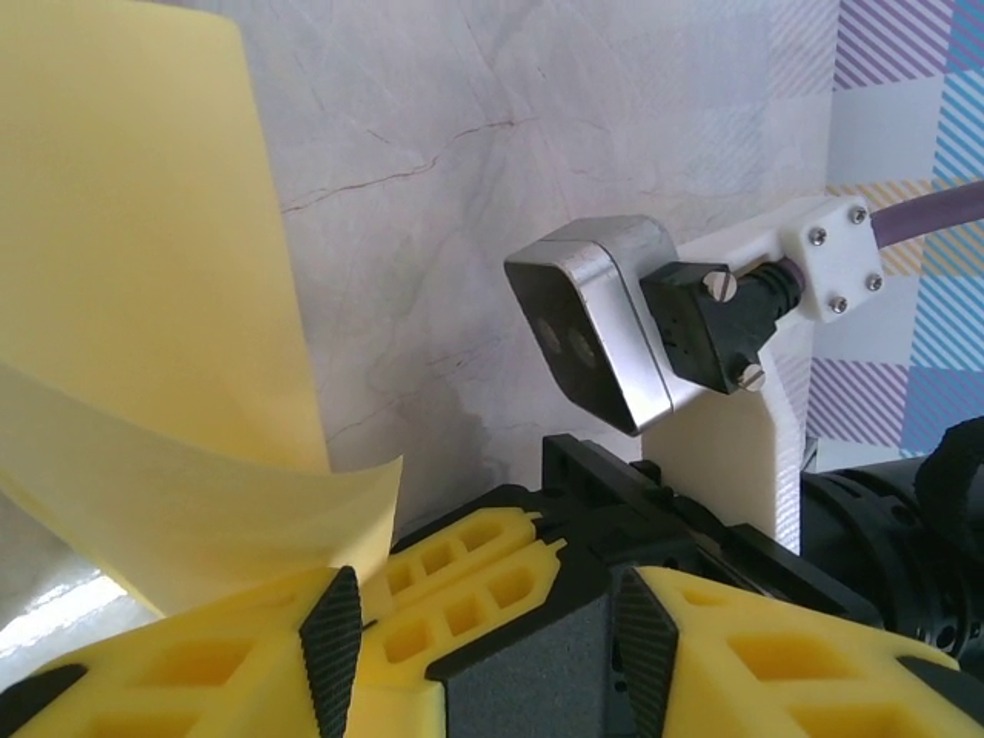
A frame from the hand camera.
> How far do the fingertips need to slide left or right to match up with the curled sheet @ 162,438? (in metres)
left 0.057 m
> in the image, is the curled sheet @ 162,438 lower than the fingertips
no
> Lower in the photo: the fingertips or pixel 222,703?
pixel 222,703
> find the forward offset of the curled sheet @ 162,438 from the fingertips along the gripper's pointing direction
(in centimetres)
2.2 cm
